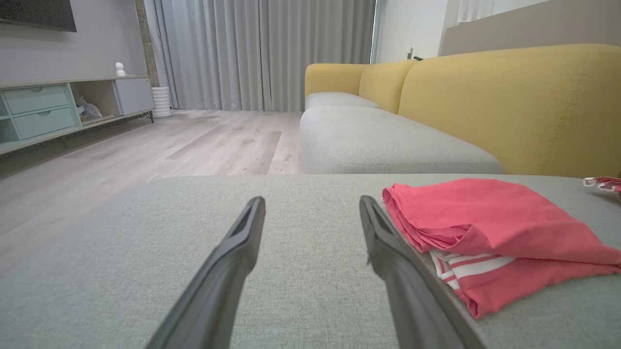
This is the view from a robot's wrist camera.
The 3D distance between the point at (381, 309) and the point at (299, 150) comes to 1.7 m.
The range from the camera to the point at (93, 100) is 2.0 m.
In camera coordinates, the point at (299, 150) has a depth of 1.8 m.
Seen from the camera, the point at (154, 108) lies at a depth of 2.6 m.
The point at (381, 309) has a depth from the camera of 0.2 m.
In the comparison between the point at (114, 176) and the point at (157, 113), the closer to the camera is the point at (114, 176).
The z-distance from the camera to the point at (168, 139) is 2.0 m.
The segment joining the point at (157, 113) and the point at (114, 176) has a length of 1.9 m.
